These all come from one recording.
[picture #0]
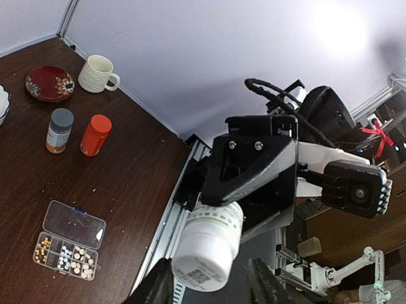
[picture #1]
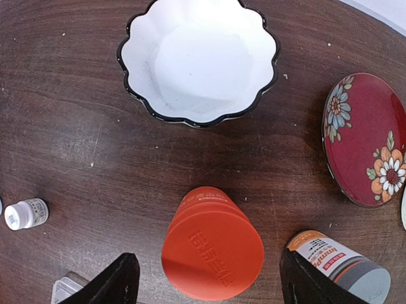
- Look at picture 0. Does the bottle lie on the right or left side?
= left
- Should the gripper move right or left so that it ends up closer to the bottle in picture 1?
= left
